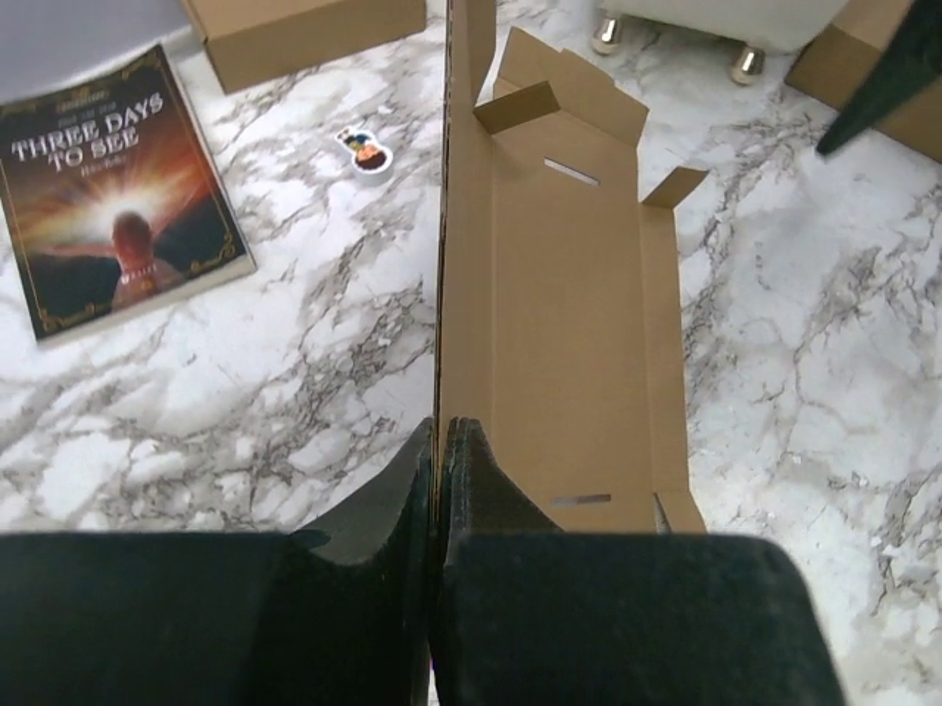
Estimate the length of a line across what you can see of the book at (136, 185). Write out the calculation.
Physical size: about 14.4 cm
Edge pixels: (11, 234), (208, 157)
Apparent size = sqrt((208 - 11)^2 + (234 - 157)^2) = 212 px
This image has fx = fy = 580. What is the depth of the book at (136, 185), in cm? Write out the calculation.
Distance = focal length * physical size / apparent size = 580 * 14.4 / 212 = 39.4 cm
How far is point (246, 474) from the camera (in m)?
0.357
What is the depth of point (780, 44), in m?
0.459
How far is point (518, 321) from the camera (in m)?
0.306
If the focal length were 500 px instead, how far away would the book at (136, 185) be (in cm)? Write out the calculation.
Distance = focal length * physical size / apparent size = 500 * 14.4 / 212 = 34.0 cm
